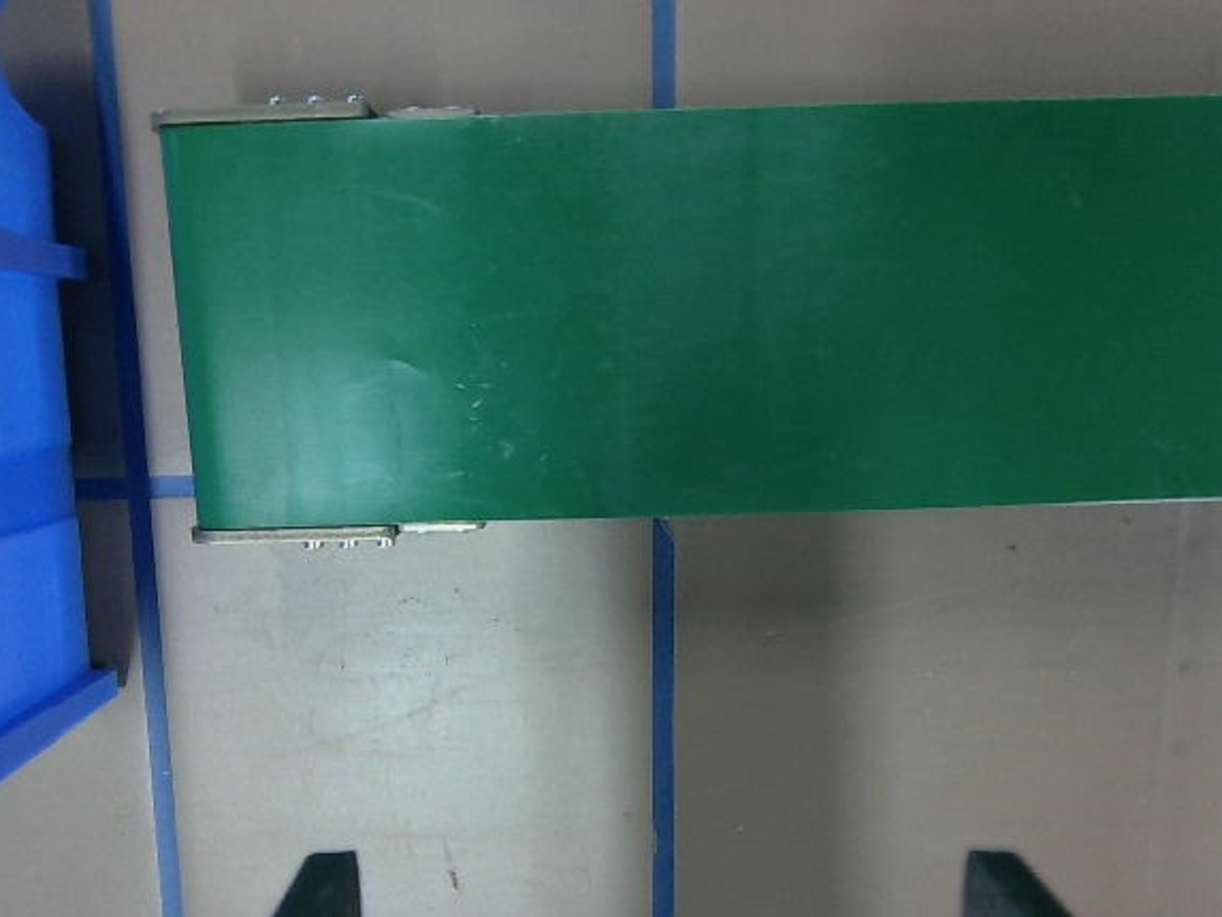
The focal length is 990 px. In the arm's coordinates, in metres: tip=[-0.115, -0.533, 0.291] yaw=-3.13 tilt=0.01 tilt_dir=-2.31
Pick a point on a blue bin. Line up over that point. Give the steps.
Blue bin: pixel (3, 681)
Where the gripper would land: (623, 569)
Error right in the picture ~ -0.246 m
Error up in the picture ~ -0.026 m
Picture right, in the arm's axes = (cos(yaw), sin(yaw)) = (cos(-3.13), sin(-3.13)) = (-1.000, -0.012)
Picture up, in the arm's axes = (-sin(yaw), cos(yaw)) = (0.012, -1.000)
Move = error right * picture right + error up * picture up = -0.246 * (-1.000, -0.012) + (-0.026) * (0.012, -1.000) = (0.246, 0.029) m
Goal = tip + move = (-0.115, -0.533) + (0.246, 0.029) = (0.131, -0.504) m
Length of the move = sqrt(0.246**2 + 0.029**2) = 0.248 m
Lined up already (within 0.02 m)? 0.248 >= 0.02, so no
